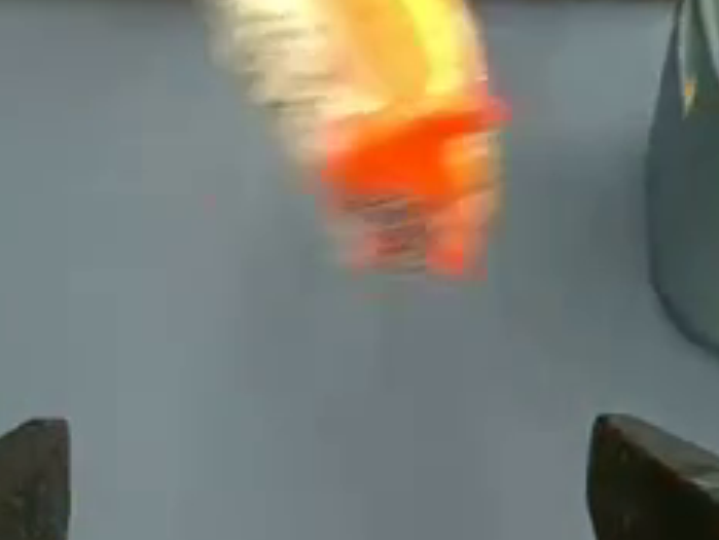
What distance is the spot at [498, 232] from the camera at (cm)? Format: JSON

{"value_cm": 43.8}

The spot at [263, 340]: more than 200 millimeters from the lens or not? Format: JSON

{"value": true}

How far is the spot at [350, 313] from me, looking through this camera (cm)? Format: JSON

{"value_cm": 40.1}

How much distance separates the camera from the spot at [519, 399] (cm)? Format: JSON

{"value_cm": 38.0}

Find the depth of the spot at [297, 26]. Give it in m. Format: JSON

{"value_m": 0.178}

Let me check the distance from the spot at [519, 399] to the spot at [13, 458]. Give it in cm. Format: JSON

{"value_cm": 30.6}

